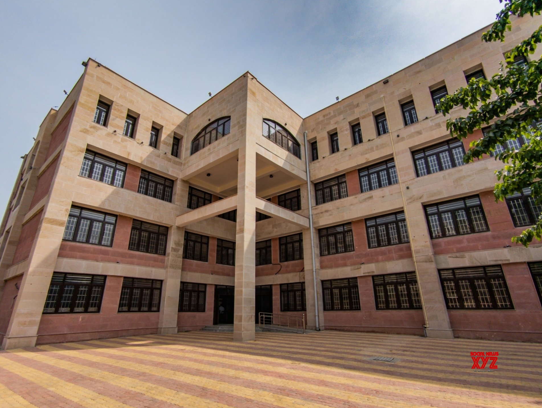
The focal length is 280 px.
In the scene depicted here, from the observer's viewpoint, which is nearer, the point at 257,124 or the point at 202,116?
the point at 257,124

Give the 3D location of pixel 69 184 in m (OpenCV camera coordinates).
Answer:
(-11.35, -1.09, 15.61)

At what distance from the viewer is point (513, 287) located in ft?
44.0

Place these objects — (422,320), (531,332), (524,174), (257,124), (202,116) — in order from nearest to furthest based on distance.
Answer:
(524,174), (531,332), (422,320), (257,124), (202,116)

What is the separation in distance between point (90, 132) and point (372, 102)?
1903 centimetres

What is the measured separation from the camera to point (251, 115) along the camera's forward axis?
18043mm

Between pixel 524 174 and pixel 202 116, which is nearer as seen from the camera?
pixel 524 174

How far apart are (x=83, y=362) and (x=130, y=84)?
17731 mm

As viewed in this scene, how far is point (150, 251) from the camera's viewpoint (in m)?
18.8

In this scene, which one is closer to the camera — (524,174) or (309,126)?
(524,174)

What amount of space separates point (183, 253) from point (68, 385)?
14049 millimetres

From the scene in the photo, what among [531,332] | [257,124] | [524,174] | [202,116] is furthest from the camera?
[202,116]

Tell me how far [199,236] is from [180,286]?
4.00 m

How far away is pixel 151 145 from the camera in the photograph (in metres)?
20.8

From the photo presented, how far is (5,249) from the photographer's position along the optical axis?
61.2ft

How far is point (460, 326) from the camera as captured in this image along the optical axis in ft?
47.0

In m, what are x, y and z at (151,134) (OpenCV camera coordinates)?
(-8.99, -5.19, 20.83)

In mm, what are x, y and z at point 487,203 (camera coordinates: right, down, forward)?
(11545, -13, 14815)

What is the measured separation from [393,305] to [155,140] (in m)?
19.9

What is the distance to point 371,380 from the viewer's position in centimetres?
665

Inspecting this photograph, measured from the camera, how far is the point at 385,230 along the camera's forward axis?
18044 millimetres

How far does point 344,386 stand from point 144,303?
602 inches

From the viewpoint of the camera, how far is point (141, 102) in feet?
66.2
